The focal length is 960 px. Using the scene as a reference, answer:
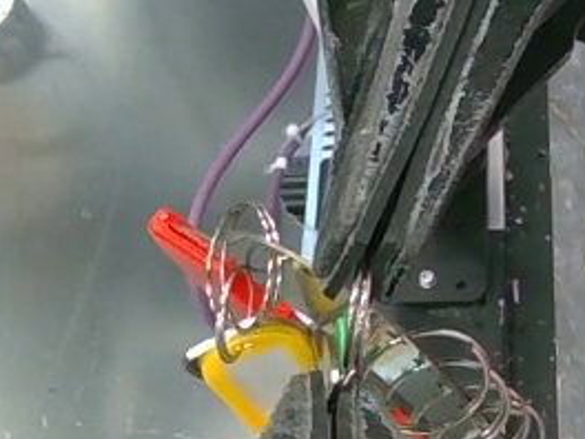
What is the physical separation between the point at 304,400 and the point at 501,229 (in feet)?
1.582

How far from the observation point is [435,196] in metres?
0.127

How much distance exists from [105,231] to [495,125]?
54.2 centimetres

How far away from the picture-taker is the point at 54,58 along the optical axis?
0.754 metres

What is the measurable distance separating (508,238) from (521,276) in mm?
27

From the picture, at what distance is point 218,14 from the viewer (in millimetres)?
733

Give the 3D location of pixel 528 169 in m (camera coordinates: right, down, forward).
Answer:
(0.153, -0.032, 0.611)

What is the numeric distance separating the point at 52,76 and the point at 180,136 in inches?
5.03

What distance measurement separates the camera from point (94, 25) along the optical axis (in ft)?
2.489

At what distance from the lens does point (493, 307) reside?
0.567 metres

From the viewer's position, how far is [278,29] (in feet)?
2.332

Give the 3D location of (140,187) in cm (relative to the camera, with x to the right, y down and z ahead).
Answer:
(-10.4, -2.1, 67.4)

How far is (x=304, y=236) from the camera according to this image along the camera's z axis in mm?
617

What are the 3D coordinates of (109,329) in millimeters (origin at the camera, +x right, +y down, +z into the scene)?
(-117, 72, 624)

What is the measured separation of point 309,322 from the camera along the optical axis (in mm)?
145

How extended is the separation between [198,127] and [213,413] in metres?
0.213

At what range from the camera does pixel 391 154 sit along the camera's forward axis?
0.125 metres
